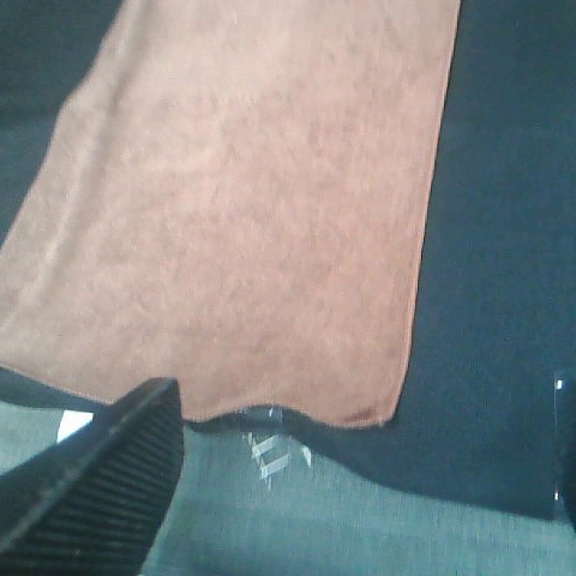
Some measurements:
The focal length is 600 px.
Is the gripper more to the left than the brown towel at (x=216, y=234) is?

No.

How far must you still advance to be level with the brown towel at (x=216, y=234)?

Something like 32.5 cm.

